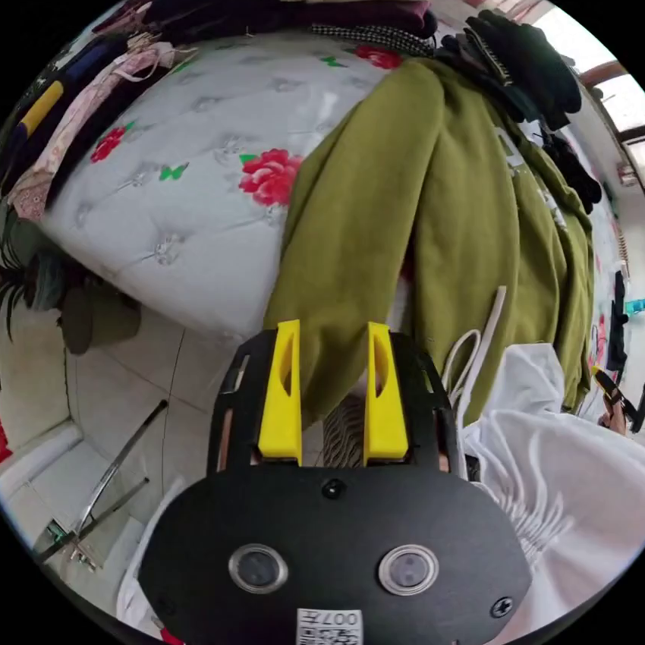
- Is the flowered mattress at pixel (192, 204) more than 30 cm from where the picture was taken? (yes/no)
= no
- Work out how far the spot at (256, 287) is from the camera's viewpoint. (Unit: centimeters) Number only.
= 18.1
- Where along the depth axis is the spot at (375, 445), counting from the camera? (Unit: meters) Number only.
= 0.061
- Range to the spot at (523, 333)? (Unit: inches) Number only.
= 8.1
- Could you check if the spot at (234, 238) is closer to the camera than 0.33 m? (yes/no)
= yes
